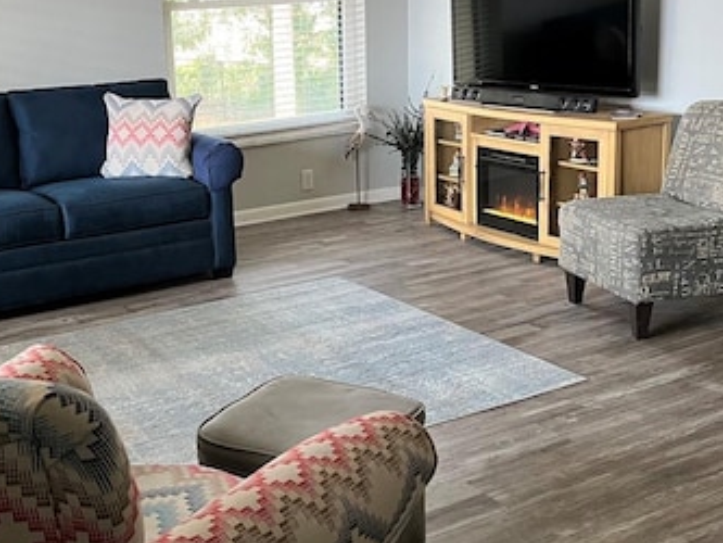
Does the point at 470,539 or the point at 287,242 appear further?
the point at 287,242

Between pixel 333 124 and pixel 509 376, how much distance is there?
295cm

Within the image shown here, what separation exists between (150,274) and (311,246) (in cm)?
110

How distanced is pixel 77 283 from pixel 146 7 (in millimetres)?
1757

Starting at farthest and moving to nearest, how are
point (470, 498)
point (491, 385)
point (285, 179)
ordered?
point (285, 179), point (491, 385), point (470, 498)

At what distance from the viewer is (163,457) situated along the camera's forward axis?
3.13 metres

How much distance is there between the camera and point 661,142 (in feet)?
16.4

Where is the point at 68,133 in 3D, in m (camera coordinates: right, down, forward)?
(-1.43, -0.67, 4.95)

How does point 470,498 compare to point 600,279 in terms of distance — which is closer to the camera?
point 470,498

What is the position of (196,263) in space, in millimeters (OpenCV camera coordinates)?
(-783, -35, 4885)

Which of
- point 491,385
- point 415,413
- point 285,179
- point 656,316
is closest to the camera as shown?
point 415,413

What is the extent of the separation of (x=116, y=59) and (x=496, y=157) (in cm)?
208

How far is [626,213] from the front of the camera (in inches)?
167

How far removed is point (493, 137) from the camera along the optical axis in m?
5.40

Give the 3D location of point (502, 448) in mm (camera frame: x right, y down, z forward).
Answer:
(414, 524, 3189)

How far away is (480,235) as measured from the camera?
5.55 metres

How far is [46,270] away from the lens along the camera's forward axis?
4453 mm

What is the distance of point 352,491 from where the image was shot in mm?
1661

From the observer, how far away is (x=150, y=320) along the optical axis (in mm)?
4395

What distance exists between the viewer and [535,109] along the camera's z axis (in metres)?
5.18

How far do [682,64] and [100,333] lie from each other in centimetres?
291

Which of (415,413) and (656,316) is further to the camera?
(656,316)

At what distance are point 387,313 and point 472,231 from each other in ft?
4.31
